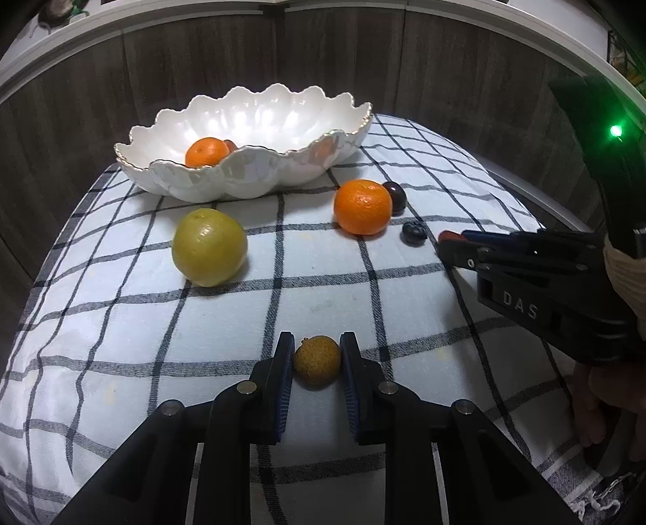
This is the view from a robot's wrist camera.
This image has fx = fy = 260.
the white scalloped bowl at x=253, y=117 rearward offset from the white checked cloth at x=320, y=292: 17.2 cm
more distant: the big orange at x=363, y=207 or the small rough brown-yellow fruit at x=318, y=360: the big orange
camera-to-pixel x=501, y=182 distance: 46.2 cm
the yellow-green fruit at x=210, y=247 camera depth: 12.8 cm
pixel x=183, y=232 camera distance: 12.8 cm
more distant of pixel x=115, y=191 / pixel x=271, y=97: pixel x=271, y=97
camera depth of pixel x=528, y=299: 7.4 cm
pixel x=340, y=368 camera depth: 11.1 cm
